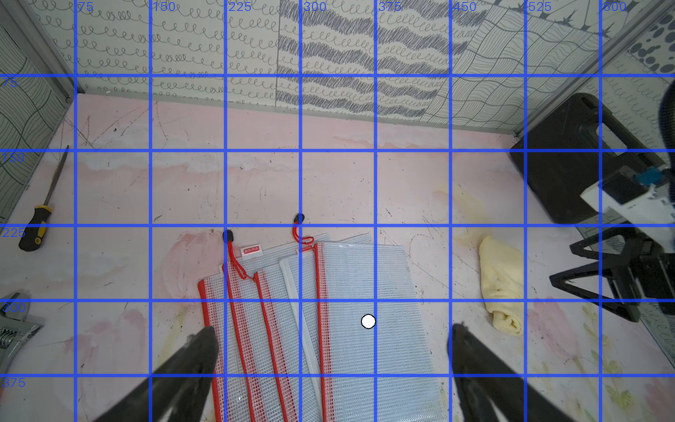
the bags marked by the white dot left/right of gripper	Right.
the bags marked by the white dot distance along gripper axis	7.4 in.
